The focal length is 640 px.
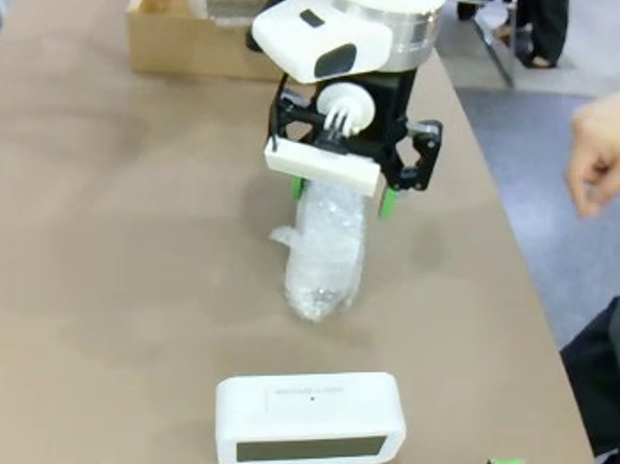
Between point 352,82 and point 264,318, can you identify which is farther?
point 264,318

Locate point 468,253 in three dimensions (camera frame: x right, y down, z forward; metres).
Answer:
(0.159, 0.020, 0.633)

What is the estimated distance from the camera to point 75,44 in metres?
0.795

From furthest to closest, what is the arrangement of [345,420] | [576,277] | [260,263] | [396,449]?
[576,277], [260,263], [396,449], [345,420]

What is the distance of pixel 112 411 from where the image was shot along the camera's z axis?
0.490 m

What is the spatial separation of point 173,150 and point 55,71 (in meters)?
0.224

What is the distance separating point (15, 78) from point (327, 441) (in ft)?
1.980

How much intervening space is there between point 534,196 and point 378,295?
1.624m

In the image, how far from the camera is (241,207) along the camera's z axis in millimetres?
639

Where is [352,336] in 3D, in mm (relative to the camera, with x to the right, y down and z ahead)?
(37, 91, 558)

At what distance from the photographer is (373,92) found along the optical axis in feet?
1.482

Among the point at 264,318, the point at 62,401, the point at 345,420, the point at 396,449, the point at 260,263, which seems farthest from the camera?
the point at 260,263

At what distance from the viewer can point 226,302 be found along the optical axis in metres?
0.567

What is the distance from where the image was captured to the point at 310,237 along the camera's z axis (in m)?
0.528

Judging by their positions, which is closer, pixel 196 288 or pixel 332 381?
pixel 332 381

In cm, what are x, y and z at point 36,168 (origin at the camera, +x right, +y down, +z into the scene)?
(-29.3, -7.3, 65.1)

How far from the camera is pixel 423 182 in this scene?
21.29 inches

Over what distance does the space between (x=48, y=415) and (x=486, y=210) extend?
18.79 inches

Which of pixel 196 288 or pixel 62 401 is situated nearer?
pixel 62 401

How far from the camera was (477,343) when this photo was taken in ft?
1.857

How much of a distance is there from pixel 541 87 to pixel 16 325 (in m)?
2.381

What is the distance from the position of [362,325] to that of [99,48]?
509mm

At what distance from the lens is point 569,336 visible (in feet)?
5.644
